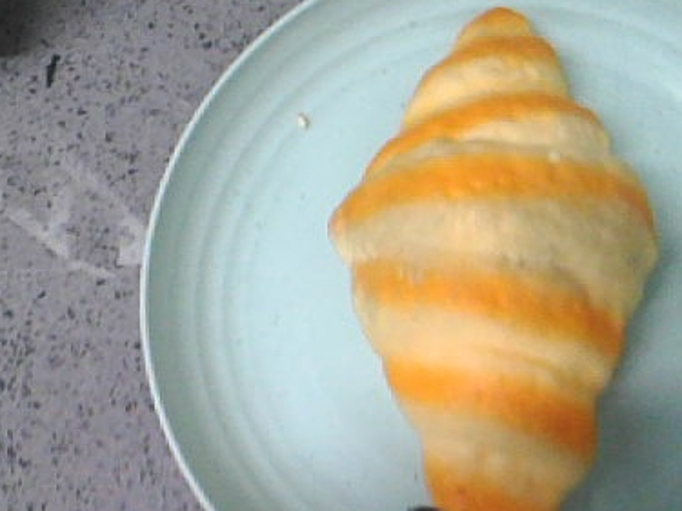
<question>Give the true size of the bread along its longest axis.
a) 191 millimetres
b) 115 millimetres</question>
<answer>b)</answer>
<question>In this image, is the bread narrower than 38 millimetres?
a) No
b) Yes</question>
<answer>a)</answer>
